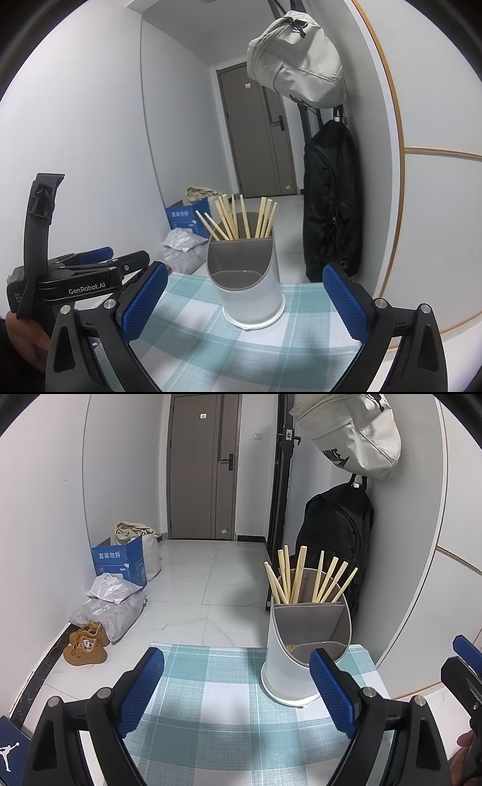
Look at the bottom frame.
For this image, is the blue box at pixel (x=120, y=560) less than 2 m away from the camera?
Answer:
yes
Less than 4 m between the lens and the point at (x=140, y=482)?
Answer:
yes
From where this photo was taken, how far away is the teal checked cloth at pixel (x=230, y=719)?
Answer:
~0.244 m
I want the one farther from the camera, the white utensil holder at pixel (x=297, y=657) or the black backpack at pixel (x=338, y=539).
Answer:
the black backpack
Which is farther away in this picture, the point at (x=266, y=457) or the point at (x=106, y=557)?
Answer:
the point at (x=266, y=457)
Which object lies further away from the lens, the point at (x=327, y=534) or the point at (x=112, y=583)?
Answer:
the point at (x=112, y=583)
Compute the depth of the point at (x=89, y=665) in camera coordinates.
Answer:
~0.706 m
